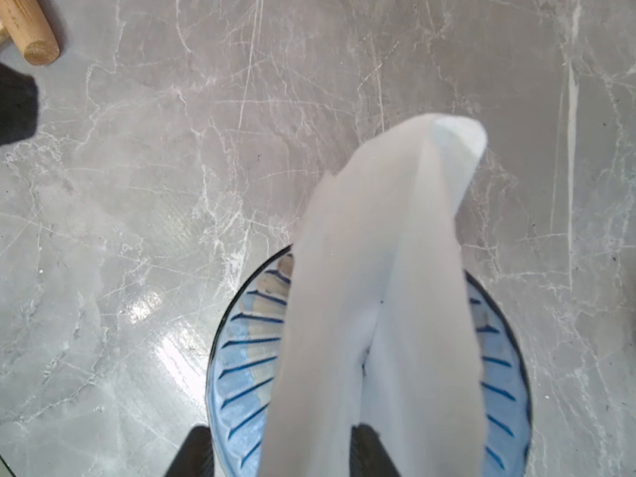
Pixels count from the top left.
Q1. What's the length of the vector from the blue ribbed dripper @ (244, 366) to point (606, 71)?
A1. ~28.2cm

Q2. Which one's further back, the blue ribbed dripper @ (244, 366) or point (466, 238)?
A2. point (466, 238)

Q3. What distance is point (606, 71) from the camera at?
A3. ~26.5cm

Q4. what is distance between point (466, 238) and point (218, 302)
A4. ~17.4cm

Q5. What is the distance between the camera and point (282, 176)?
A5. ~28.0cm

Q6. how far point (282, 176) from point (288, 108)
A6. ~4.5cm

